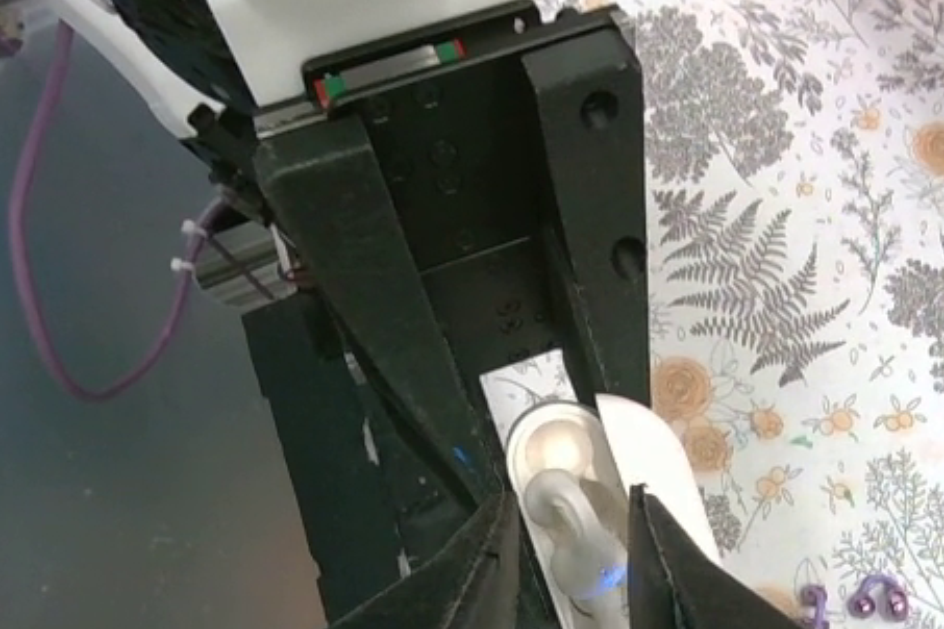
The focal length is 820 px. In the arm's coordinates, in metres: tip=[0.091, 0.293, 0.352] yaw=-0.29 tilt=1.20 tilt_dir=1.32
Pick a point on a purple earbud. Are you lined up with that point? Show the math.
Purple earbud: at (863, 602)
Where the gripper would land if lowered straight down: (587, 532)
Error right in the picture ≈ 0.120 m
Error up in the picture ≈ 0.011 m, ignoring height (the point only appears below the landing spot because of the viewpoint)
Picture right, in the arm's axes = (cos(yaw), sin(yaw)) = (cos(-0.29), sin(-0.29)) = (0.958, -0.286)
Picture up, in the arm's axes = (-sin(yaw), cos(yaw)) = (0.286, 0.958)
Move = error right · picture right + error up · picture up = 0.120 · (0.958, -0.286) + 0.011 · (0.286, 0.958) = (0.118, -0.024) m
New position = tip + move = (0.091, 0.293) + (0.118, -0.024) = (0.209, 0.269) m
Length of the move = √(0.118² + (-0.024)²) = 0.120 m
Lined up (within 0.02 m)? 0.120 ≥ 0.02, so no
